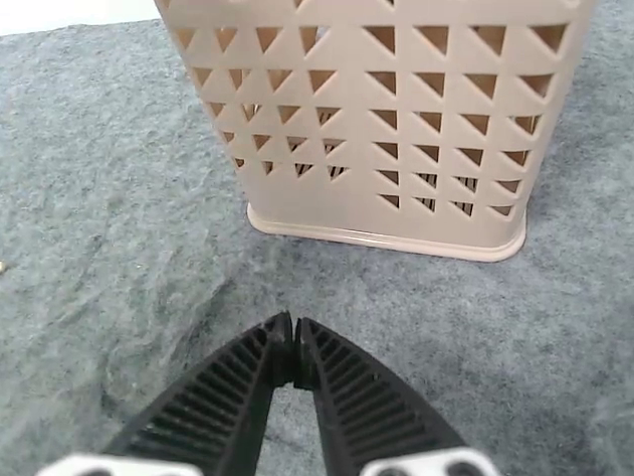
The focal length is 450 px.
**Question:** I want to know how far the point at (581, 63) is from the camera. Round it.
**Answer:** 28 cm

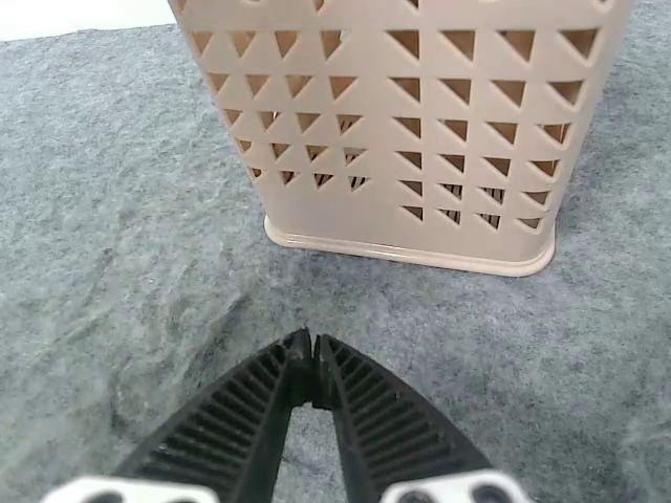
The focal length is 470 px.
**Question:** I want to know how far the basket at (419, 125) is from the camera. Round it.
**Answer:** 16 cm

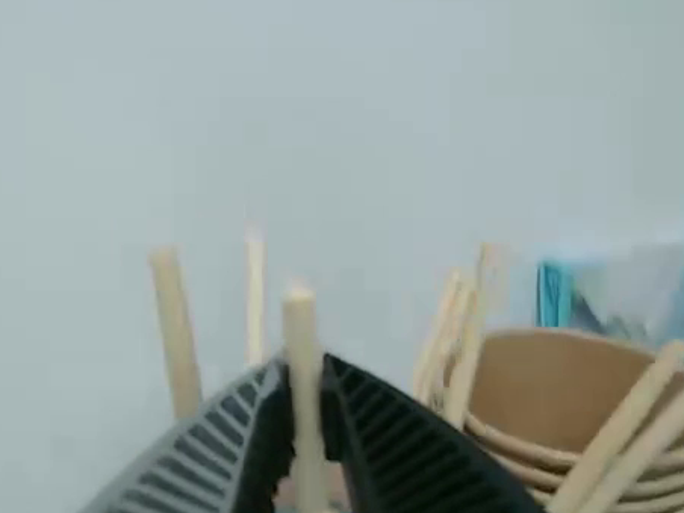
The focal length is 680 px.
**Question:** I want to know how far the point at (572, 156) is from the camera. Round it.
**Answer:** 51 cm

